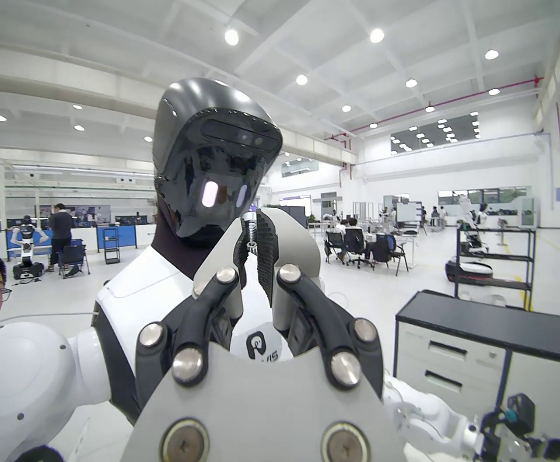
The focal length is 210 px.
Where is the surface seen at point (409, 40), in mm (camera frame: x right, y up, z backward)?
(2660, 3465, -3663)

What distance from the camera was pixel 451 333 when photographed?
28.10 inches

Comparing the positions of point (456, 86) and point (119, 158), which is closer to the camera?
point (456, 86)

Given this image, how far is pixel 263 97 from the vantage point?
5.323 m

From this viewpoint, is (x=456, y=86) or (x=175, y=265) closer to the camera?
(x=175, y=265)

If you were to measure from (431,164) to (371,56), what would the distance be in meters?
4.031

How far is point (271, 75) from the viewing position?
15.062 ft

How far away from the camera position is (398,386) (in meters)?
0.445

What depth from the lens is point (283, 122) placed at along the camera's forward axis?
21.219 ft

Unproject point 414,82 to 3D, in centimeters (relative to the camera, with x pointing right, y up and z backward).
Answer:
(337.1, 329.2, -462.1)

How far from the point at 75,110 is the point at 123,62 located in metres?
1.751

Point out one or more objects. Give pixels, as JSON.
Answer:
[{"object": "small bolt", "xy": [250, 233]}]

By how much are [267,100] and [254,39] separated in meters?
1.740

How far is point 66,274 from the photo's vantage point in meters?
4.028

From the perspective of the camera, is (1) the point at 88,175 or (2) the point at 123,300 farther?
(1) the point at 88,175

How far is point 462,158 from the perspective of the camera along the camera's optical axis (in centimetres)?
575.2

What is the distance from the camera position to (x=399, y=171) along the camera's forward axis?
692.6 cm

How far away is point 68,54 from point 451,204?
9691 mm
